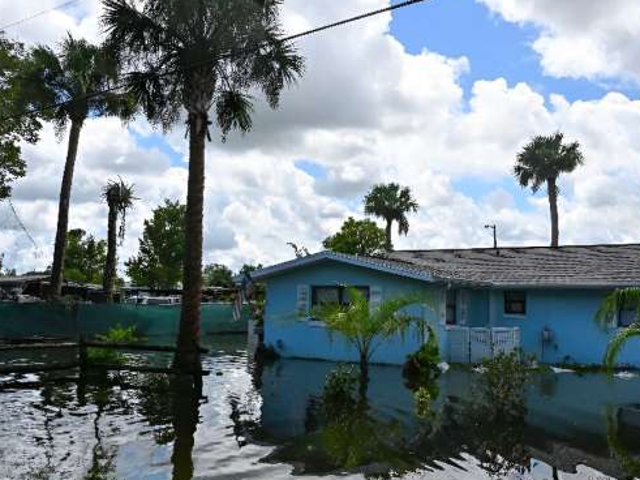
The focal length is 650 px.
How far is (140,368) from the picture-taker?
15102 millimetres

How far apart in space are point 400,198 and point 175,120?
3028 centimetres

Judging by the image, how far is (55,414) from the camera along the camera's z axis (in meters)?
11.2

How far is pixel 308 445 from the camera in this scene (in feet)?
29.5

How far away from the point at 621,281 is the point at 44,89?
23.3m

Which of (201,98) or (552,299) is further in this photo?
(552,299)

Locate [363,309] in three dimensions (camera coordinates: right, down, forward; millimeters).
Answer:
(1044, 1680, 15647)

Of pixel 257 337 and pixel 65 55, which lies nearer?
pixel 257 337

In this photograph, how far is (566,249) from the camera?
2426 centimetres

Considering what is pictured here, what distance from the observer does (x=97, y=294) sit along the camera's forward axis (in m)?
39.0

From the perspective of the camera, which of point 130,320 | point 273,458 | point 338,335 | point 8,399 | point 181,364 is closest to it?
point 273,458

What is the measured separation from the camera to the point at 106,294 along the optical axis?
1289 inches

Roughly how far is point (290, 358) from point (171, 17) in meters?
10.3

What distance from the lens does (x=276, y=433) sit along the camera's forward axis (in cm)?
978

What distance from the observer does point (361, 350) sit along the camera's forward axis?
15.6 meters

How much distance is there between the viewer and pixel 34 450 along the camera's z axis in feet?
28.3

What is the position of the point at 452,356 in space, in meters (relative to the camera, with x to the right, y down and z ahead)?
(3.93, 3.45, 18.98)

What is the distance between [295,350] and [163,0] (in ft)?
34.4

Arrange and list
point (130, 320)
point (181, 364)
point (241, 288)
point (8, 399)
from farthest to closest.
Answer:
1. point (130, 320)
2. point (241, 288)
3. point (181, 364)
4. point (8, 399)

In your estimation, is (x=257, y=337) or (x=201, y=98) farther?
(x=257, y=337)

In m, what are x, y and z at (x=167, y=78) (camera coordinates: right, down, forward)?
(-3.52, -3.74, 15.75)

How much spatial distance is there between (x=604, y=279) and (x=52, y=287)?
2179 centimetres

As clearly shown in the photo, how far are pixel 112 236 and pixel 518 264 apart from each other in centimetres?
2069
